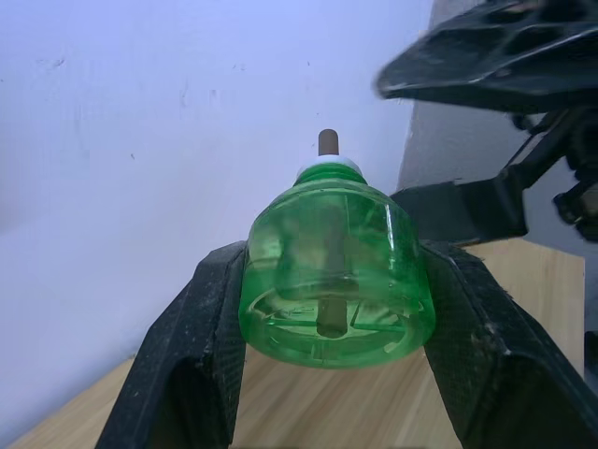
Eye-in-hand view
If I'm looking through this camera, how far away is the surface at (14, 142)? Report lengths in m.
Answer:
Around 0.192 m
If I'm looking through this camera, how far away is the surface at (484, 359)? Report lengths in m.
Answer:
Around 0.061 m
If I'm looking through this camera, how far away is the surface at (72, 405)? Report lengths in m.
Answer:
Around 0.242 m
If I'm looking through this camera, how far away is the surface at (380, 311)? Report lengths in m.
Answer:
Around 0.074 m
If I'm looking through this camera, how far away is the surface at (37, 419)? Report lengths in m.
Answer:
Around 0.245 m
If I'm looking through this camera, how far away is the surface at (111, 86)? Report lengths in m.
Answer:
Around 0.225 m
